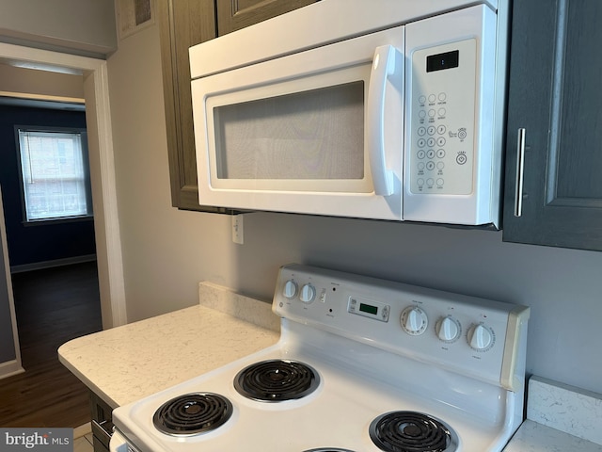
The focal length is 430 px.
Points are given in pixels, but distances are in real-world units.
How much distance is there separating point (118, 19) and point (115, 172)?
770 mm

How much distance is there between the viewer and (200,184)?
113cm

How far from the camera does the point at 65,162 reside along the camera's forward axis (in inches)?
249

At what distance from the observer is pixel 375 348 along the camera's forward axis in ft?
3.76

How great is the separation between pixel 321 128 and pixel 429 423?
683mm

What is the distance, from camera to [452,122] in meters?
0.69

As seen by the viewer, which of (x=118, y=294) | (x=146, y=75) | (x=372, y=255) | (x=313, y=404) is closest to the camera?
(x=313, y=404)

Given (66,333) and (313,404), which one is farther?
(66,333)

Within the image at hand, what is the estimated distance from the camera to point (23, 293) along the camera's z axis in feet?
16.6

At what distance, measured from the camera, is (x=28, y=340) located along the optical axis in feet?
12.0

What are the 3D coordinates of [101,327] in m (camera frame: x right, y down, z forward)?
(-1.80, 0.91, 3.90)

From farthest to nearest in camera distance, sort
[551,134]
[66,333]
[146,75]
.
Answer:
1. [66,333]
2. [146,75]
3. [551,134]

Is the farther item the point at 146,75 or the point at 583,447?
the point at 146,75

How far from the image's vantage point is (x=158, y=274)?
2.16 meters

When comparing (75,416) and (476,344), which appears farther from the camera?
(75,416)

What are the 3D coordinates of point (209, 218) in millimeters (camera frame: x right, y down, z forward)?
(-382, -29, 1809)

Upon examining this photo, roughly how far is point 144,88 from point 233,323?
3.92 feet

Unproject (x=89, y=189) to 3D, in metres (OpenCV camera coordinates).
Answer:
(-3.20, -0.55, 6.58)

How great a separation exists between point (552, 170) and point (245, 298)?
1184 millimetres

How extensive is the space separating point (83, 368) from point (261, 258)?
2.18ft

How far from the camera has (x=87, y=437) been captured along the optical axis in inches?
92.4

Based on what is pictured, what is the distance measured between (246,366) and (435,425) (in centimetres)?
53

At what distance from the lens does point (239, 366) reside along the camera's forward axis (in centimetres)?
123
